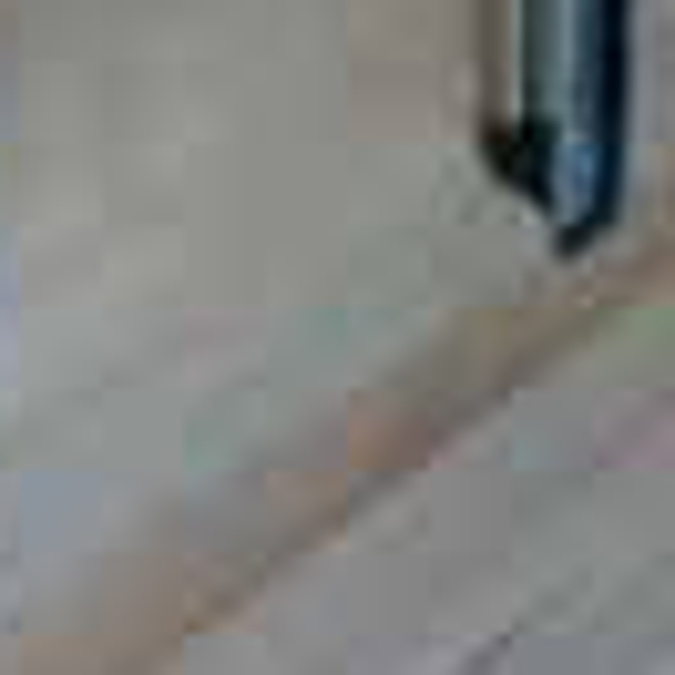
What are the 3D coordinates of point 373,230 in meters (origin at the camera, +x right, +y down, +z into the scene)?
(0.011, -0.024, 0.370)

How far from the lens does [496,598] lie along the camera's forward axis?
1.502ft

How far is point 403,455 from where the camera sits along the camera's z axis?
1.330 feet

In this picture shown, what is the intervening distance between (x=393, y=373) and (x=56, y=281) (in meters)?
0.12

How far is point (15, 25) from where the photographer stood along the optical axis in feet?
0.95

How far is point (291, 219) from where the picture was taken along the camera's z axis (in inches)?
13.89

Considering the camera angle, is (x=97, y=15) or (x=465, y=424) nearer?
(x=97, y=15)

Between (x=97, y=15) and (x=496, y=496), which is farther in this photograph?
(x=496, y=496)

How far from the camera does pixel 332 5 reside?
340 mm

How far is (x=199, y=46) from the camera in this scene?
0.32 m

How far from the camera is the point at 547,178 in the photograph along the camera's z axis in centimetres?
36.0

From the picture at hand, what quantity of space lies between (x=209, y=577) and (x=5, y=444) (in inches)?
3.04

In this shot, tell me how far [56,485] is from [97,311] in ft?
0.12

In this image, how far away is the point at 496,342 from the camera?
0.41m

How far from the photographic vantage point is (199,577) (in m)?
0.37

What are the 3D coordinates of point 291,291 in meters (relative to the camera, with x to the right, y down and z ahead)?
(-0.013, -0.010, 0.360)

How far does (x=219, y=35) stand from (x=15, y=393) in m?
0.09

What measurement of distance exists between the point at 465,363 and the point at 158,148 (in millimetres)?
130

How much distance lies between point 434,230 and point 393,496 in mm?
69

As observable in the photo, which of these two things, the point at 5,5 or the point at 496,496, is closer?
the point at 5,5

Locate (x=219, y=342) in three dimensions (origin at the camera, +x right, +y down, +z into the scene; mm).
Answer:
(-33, 1, 351)
